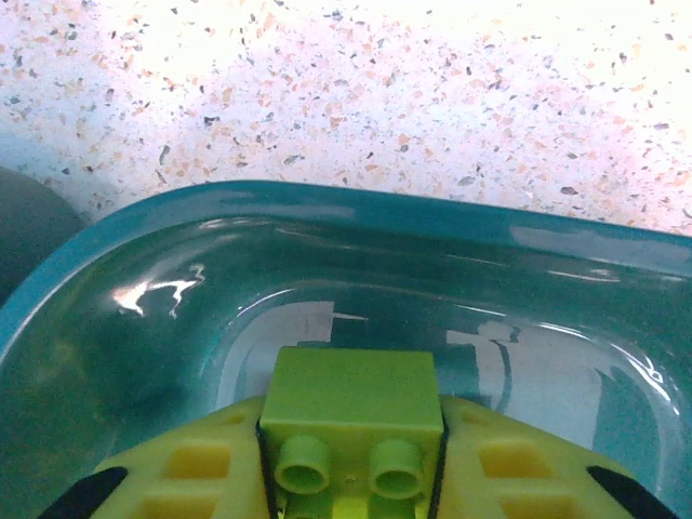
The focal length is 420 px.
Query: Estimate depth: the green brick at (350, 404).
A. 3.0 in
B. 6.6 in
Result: A
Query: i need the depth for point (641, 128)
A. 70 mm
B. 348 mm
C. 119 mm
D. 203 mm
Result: C
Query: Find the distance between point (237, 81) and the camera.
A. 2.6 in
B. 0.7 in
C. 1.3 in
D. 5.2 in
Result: D
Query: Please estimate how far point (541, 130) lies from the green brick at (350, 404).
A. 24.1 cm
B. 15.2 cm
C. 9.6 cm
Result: C
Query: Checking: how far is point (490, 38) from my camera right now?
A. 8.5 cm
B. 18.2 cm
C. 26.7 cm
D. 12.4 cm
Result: D
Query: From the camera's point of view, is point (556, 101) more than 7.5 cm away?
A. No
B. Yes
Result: B
